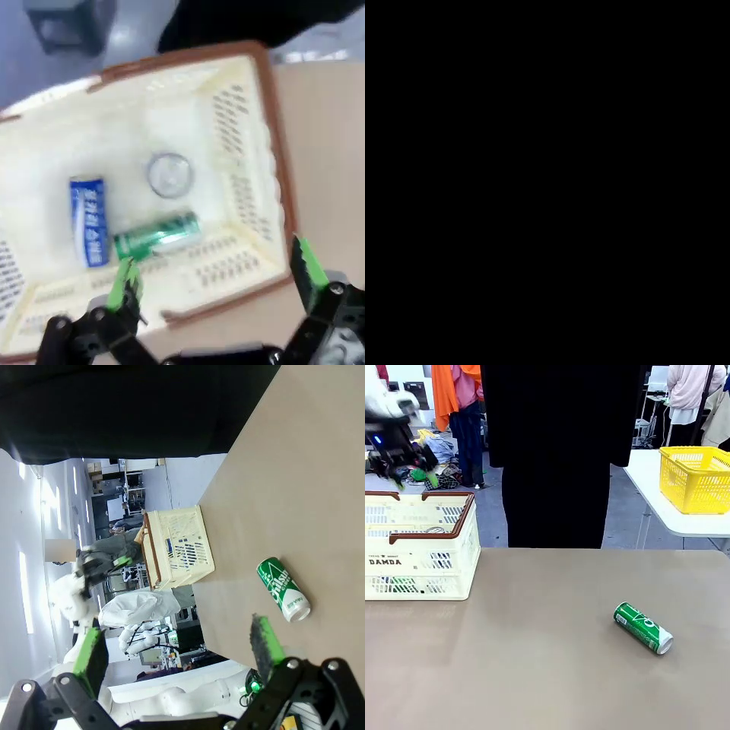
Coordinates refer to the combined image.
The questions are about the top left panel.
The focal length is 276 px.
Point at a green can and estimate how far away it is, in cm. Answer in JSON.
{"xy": [157, 235], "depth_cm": 39.5}
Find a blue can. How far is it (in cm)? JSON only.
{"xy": [89, 230], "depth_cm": 36.7}
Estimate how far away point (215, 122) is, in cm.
39.5
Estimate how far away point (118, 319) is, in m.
0.10
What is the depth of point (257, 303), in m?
0.51
